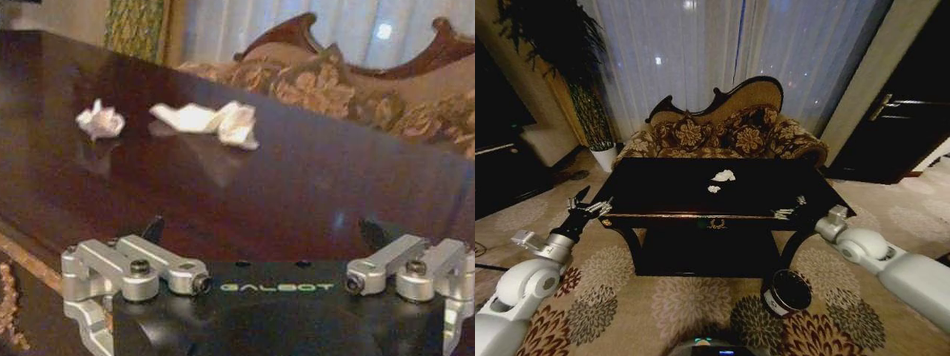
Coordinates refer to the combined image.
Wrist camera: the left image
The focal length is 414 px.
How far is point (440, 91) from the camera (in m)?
1.617
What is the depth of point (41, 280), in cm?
28.0
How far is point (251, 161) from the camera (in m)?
0.414
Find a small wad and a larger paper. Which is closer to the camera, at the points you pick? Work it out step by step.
Small wad: at (101, 120), depth ≈ 39.5 cm
Larger paper: at (208, 122), depth ≈ 44.2 cm
Comparison: 39.5 < 44.2
Closer to the camera: small wad
